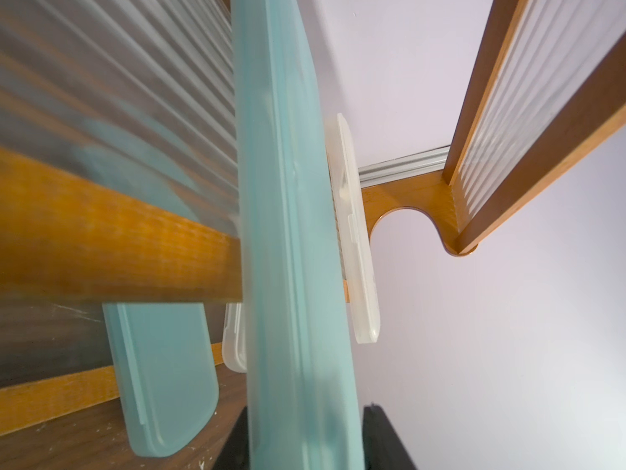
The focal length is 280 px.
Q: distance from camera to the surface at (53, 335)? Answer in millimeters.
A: 172 mm
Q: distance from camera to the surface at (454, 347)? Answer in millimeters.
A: 585 mm
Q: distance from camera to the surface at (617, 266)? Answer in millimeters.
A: 511 mm
